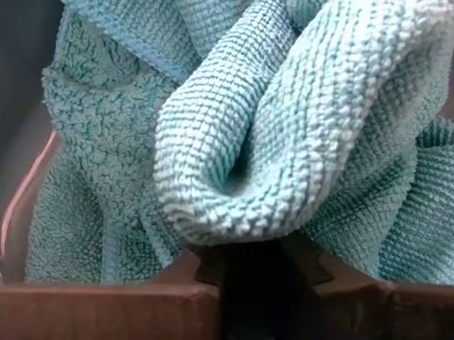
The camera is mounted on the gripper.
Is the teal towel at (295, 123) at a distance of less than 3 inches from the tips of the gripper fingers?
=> yes
